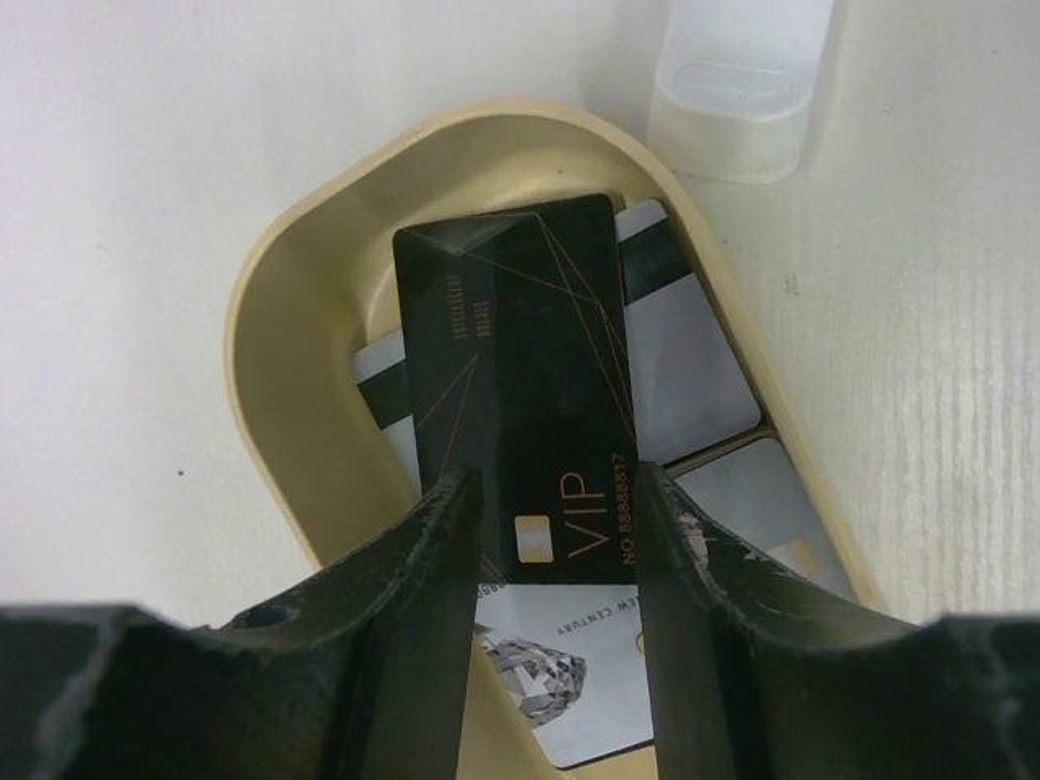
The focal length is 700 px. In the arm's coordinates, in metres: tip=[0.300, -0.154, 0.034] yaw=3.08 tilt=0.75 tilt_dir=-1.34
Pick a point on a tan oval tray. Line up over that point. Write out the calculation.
Tan oval tray: at (512, 153)
Going straight down, the gripper lands at: (556, 479)
Offset right in the picture ≈ -0.010 m
Offset up in the picture ≈ 0.068 m
Picture right, in the arm's axes = (cos(yaw), sin(yaw)) = (cos(3.08), sin(3.08)) = (-0.998, 0.062)
Picture up, in the arm's axes = (-sin(yaw), cos(yaw)) = (-0.062, -0.998)
Move = offset right · picture right + offset up · picture up = -0.010 · (-0.998, 0.062) + 0.068 · (-0.062, -0.998) = (0.006, -0.068) m
Goal = tip + move = (0.300, -0.154) + (0.006, -0.068) = (0.306, -0.222) m
Length of the move = √(0.006² + (-0.068)²) = 0.068 m
Lined up to begin with (within 0.02 m)? 0.068 ≥ 0.02, so no
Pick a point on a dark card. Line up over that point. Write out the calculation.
Dark card: at (509, 275)
Going straight down, the gripper lands at: (556, 479)
Offset right in the picture ≈ -0.010 m
Offset up in the picture ≈ 0.043 m
Picture right, in the arm's axes = (cos(yaw), sin(yaw)) = (cos(3.08), sin(3.08)) = (-0.998, 0.062)
Picture up, in the arm's axes = (-sin(yaw), cos(yaw)) = (-0.062, -0.998)
Move = offset right · picture right + offset up · picture up = -0.010 · (-0.998, 0.062) + 0.043 · (-0.062, -0.998) = (0.007, -0.044) m
Goal = tip + move = (0.300, -0.154) + (0.007, -0.044) = (0.307, -0.198) m
Length of the move = √(0.007² + (-0.044)²) = 0.045 m
Lined up to begin with (within 0.02 m)? 0.045 ≥ 0.02, so no
